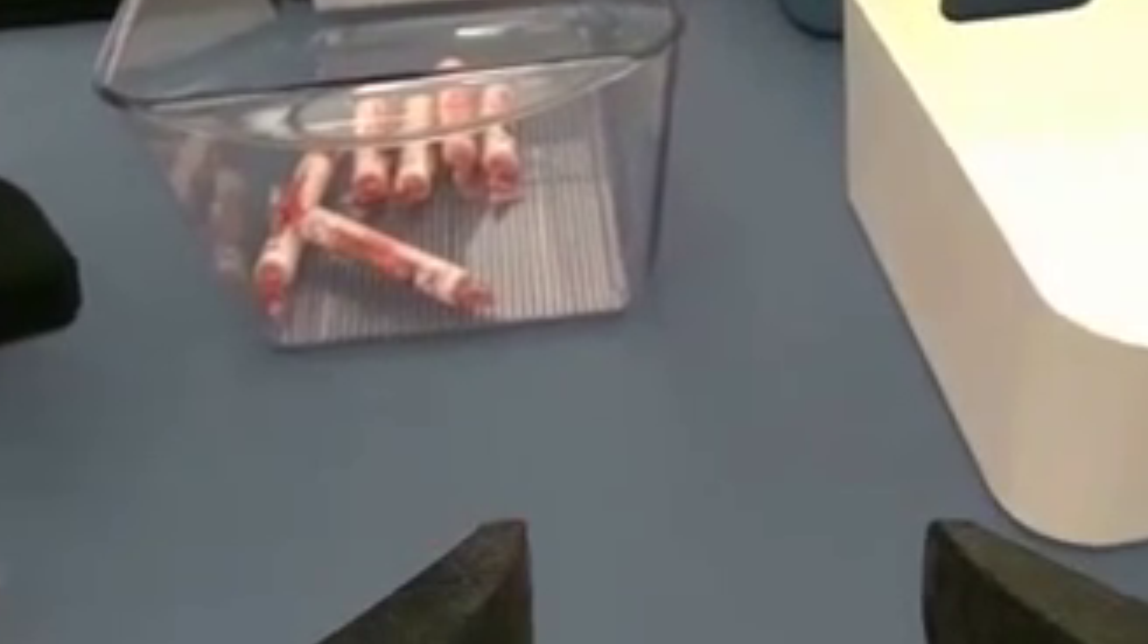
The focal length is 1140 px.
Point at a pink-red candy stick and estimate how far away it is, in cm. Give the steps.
Position in the image: (341, 232)
Endpoints: (306, 219), (491, 302)
Size in the image = √((491 - 306)² + (302 - 219)²) = 203 px
True size ≈ 6.2 cm
Depth = focal length · true size / size in the image = 1140 · 6.2 / 203 = 34.8 cm
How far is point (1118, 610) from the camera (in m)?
0.084
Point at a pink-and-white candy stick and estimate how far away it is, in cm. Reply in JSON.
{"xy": [372, 110], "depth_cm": 29.5}
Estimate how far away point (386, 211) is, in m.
0.326
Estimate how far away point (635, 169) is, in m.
0.333
